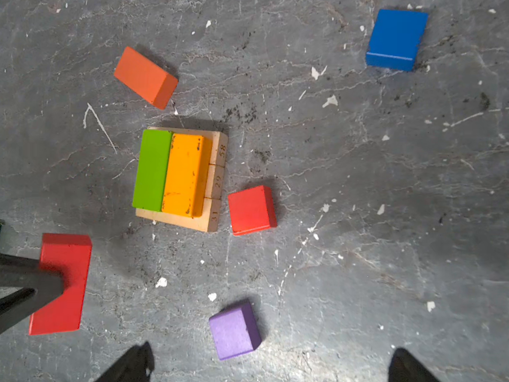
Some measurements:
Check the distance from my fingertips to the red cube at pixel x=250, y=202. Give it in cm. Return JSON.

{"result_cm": 12.6}

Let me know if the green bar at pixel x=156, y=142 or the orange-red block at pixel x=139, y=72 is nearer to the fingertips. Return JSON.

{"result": "green bar"}

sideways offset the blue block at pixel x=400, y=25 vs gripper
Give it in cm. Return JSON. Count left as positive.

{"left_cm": -8.6}

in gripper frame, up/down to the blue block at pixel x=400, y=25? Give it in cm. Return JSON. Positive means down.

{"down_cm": -9.6}

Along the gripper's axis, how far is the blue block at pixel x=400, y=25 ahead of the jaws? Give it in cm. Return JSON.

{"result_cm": 14.6}

